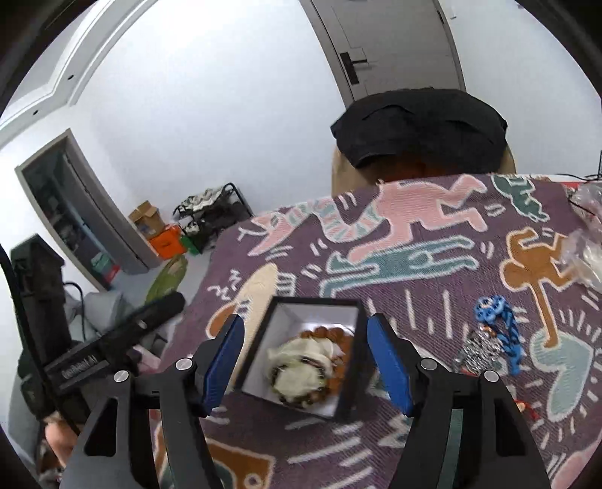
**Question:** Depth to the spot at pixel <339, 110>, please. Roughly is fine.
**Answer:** About 1.30 m.

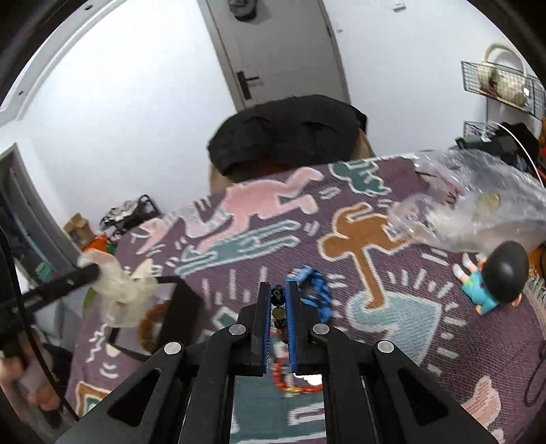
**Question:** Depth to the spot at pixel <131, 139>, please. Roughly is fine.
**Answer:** About 1.33 m.

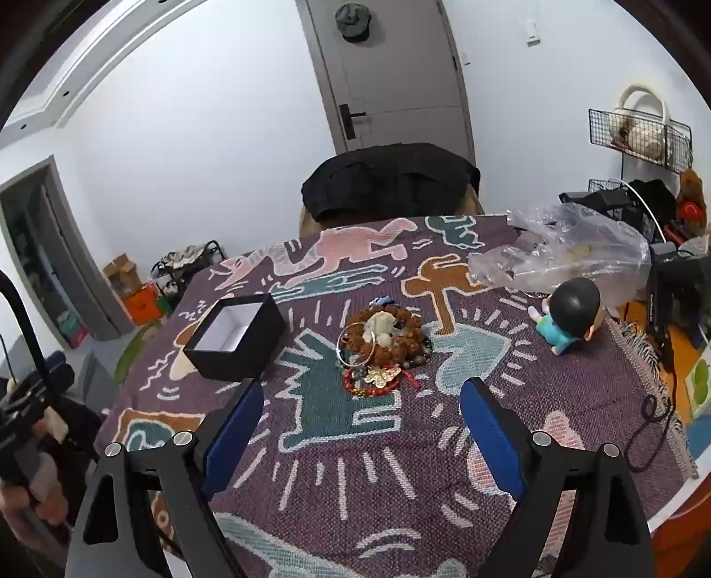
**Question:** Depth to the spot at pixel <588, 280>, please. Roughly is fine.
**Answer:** About 0.21 m.

